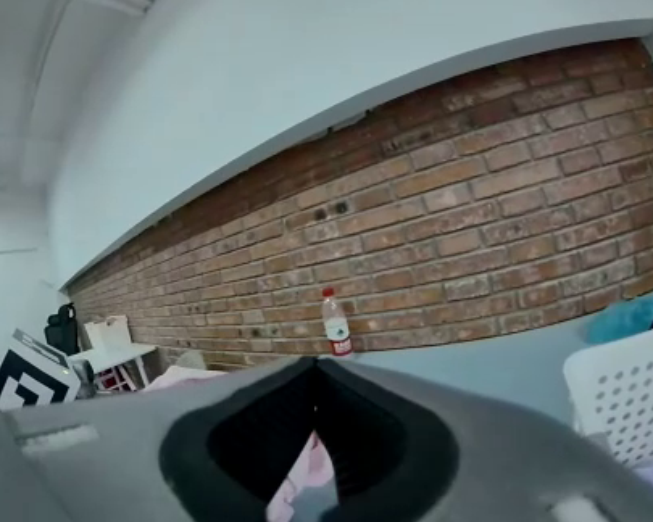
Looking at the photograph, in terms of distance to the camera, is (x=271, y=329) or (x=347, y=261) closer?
(x=347, y=261)

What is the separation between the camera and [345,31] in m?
0.460

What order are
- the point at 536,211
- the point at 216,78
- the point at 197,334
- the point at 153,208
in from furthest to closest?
the point at 197,334 → the point at 153,208 → the point at 216,78 → the point at 536,211

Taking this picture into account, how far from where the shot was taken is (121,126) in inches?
37.95

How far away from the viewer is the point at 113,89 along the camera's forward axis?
1001 millimetres

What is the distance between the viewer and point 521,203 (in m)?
0.504

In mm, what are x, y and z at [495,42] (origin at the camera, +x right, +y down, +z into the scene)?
(370, -448, 341)

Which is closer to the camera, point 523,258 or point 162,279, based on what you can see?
point 523,258

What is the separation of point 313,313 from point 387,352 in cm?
26.0

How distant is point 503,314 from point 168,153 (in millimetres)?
1246

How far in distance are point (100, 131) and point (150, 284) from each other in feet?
3.687

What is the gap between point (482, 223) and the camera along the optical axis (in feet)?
1.807

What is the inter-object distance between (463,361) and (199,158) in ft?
3.237

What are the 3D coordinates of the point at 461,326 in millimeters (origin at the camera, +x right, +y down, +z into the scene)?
(363, 179, 610)

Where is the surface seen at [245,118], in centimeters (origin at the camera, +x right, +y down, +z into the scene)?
(-23.5, -41.9, 62.1)

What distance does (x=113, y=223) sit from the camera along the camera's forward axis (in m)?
1.102

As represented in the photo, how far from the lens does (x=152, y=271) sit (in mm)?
1204

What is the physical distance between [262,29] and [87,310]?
324.7cm

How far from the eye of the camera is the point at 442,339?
2.086ft

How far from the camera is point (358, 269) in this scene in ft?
2.311

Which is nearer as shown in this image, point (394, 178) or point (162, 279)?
point (394, 178)

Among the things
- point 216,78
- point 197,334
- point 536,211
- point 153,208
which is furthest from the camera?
point 197,334

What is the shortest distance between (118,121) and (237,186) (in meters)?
1.007
